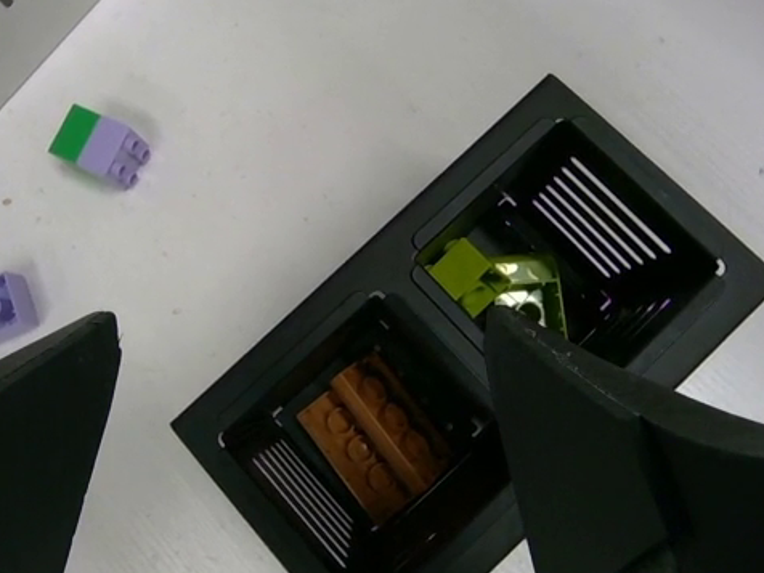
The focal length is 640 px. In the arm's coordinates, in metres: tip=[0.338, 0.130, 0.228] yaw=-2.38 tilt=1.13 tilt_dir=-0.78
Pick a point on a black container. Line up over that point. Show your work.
Black container: pixel (660, 284)
Spot straight below the gripper: (326, 353)
Gap right in the picture ≈ 0.132 m
Gap up in the picture ≈ 0.026 m
Picture right, in the arm's axes = (cos(yaw), sin(yaw)) = (cos(-2.38), sin(-2.38)) = (-0.724, -0.690)
Picture up, in the arm's axes = (-sin(yaw), cos(yaw)) = (0.690, -0.724)
Move = gap right * picture right + gap up * picture up = 0.132 * (-0.724, -0.690) + 0.026 * (0.690, -0.724) = (-0.078, -0.110) m
Target = tip + move = (0.338, 0.130) + (-0.078, -0.110) = (0.260, 0.020) m
Distance to move = sqrt((-0.078)^2 + (-0.110)^2) = 0.135 m
Lined up already (within 0.02 m)? 0.135 >= 0.02, so no
